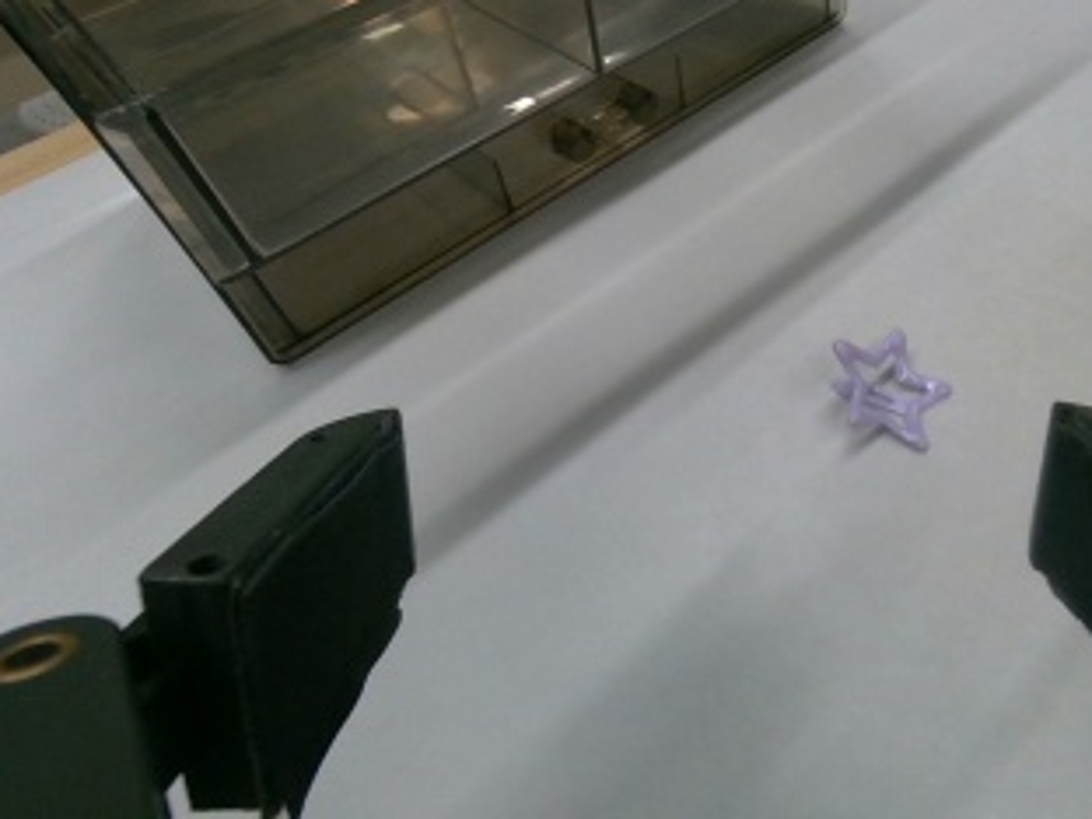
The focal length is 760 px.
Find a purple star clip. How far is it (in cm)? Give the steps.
Location: (890, 393)
Endpoints: (842, 363), (936, 401)
Apparent size = √((936 − 842)² + (401 − 363)²) = 101 px
Actual size ≈ 2.4 cm
Distance = focal length × actual size / apparent size = 760 × 2.4 / 101 = 18.1 cm
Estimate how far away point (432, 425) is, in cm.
19.1
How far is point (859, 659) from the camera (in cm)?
14.0
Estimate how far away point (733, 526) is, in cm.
16.0
